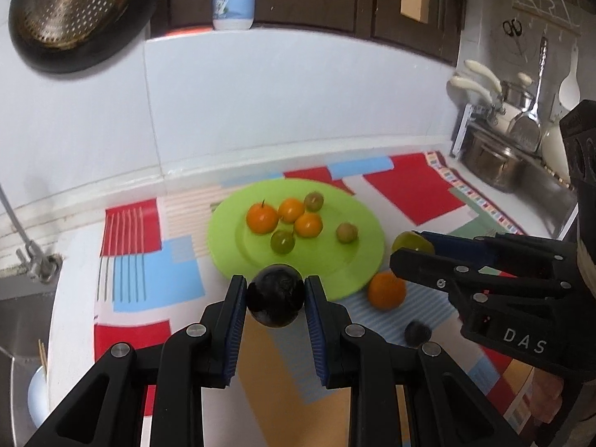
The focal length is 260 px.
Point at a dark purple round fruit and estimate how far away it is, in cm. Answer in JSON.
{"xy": [276, 300], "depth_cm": 10.5}
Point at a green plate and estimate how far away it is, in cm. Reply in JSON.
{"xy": [353, 264], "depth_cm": 27.5}
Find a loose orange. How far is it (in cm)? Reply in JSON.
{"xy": [387, 291], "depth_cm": 22.7}
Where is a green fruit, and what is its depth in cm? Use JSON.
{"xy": [411, 242], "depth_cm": 14.0}
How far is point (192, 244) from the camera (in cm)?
30.7
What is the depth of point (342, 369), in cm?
6.5
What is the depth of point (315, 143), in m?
0.429
